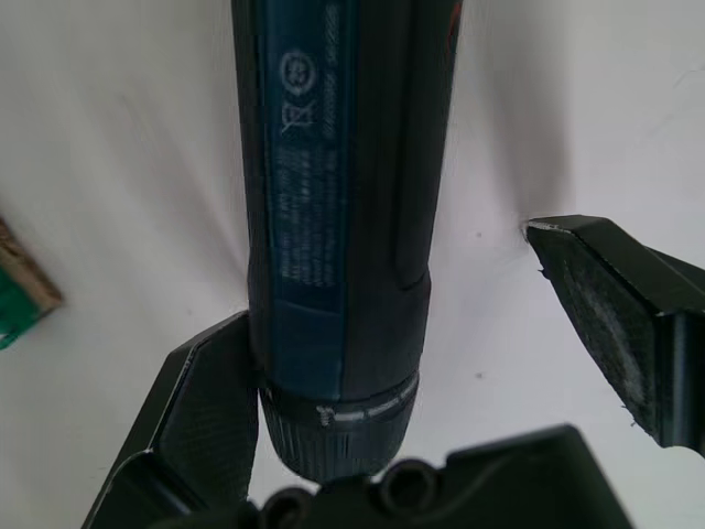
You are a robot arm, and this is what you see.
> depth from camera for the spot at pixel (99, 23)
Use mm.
about 86 mm
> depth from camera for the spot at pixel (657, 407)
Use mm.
about 65 mm
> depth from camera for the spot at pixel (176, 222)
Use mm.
about 106 mm
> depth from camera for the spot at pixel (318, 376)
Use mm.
about 79 mm
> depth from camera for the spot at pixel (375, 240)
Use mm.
about 67 mm
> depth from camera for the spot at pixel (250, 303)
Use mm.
about 84 mm
